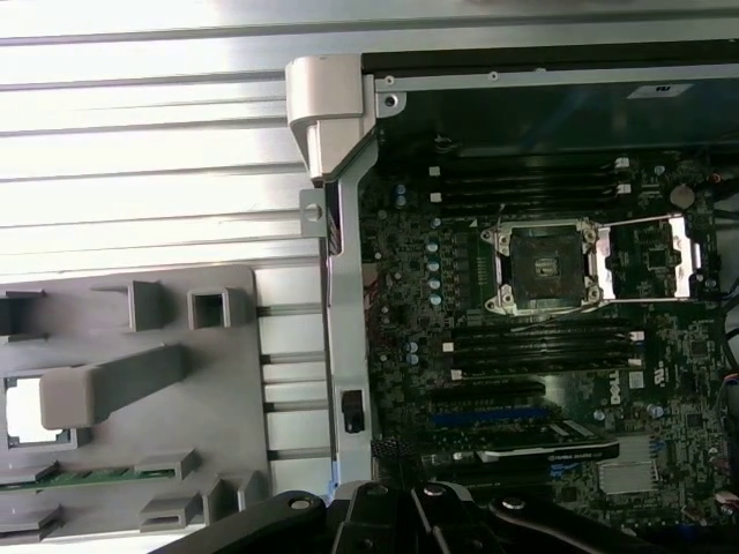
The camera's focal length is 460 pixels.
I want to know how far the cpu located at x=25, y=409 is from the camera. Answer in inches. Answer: 13.9 inches
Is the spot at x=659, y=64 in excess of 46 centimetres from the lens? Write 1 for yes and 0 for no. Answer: 0
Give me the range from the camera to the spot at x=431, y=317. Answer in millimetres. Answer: 363 millimetres
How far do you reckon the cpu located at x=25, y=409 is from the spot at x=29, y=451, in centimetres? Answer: 3.4 centimetres
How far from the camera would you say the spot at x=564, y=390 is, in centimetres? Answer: 36.4 centimetres
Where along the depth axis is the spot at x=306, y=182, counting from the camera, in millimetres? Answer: 384 millimetres
